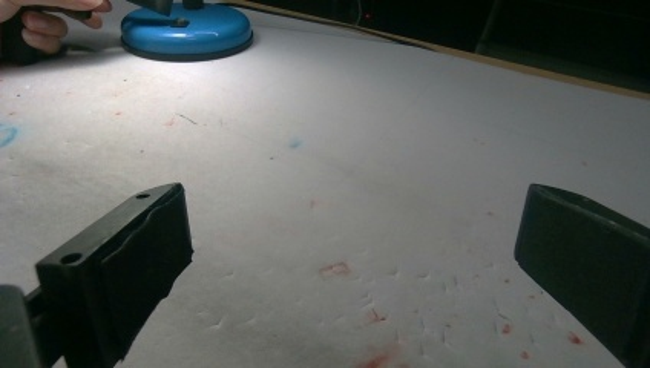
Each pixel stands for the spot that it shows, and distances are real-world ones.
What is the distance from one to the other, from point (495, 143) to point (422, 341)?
17.7 cm

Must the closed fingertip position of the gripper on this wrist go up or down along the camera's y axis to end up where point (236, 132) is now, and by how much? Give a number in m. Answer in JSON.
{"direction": "up", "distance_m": 0.043}

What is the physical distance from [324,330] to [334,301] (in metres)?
0.014

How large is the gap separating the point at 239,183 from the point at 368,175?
0.079 meters

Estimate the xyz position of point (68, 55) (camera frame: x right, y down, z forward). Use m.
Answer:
(-0.251, -0.125, 0.324)

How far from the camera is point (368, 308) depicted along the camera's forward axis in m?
0.141

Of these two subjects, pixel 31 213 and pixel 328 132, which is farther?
pixel 328 132

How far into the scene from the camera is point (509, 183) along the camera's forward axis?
215 mm

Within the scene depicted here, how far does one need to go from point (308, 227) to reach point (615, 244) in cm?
12.7

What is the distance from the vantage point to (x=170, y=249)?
0.077 meters

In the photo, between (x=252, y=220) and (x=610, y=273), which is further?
(x=252, y=220)

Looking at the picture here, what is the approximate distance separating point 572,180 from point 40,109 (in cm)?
38.0

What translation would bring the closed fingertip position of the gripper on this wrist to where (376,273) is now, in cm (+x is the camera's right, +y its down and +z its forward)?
(1.5, 3.5, 4.2)

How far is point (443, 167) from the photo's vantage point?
0.731 feet

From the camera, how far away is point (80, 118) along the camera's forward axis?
23.9 cm

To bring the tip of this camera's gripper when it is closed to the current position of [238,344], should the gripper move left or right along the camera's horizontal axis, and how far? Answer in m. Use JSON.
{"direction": "left", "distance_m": 0.041}

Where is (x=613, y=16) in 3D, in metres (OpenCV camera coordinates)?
(1.101, -0.637, 1.262)

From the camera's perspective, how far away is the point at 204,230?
0.549ft

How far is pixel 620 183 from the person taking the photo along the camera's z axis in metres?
0.223

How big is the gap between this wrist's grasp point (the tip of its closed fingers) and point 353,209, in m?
0.075

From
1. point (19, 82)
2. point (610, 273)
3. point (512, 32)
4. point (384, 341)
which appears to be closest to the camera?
point (610, 273)

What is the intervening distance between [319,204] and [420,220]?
0.185 feet

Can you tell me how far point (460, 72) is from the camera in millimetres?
358

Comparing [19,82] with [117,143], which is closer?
[117,143]

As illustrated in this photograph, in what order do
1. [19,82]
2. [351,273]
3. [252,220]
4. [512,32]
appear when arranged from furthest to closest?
[512,32]
[19,82]
[252,220]
[351,273]

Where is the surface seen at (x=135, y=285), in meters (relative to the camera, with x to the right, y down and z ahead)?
(-0.037, 0.020, 0.065)

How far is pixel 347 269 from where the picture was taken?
0.510 ft
